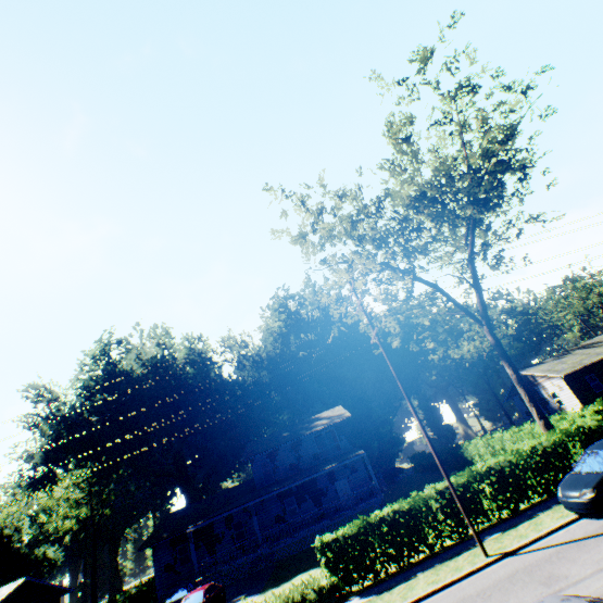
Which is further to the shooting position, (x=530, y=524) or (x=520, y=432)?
(x=520, y=432)

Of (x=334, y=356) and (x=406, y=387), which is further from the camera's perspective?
(x=406, y=387)

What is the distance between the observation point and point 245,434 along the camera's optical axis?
159 ft

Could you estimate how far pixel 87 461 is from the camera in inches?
1864

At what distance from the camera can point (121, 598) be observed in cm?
3712

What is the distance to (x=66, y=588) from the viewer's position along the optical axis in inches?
1401

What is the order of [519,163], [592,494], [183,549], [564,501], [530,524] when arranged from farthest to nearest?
[183,549] > [519,163] > [530,524] > [564,501] > [592,494]

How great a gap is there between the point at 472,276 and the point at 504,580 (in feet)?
51.6

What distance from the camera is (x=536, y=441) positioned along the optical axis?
1645 cm

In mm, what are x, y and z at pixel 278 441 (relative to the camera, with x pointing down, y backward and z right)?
(13937, -35524, -2192)

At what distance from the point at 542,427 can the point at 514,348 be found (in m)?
60.0

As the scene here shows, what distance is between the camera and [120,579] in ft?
235

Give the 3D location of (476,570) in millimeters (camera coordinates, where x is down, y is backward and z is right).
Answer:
(8977, -11843, 5865)

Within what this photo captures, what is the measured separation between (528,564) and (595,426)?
9.70 m

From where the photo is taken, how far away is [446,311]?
2316 centimetres

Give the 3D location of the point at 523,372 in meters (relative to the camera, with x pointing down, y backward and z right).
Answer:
(7.61, -37.07, 23.99)

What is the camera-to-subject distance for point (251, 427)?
4696 cm

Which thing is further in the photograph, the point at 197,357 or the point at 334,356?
the point at 197,357

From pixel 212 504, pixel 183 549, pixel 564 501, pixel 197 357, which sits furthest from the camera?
pixel 197 357

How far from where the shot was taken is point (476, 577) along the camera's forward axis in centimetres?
1146

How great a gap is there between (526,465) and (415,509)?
5625 mm

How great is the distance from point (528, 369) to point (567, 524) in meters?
29.1

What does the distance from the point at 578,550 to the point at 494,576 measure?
8.35 feet
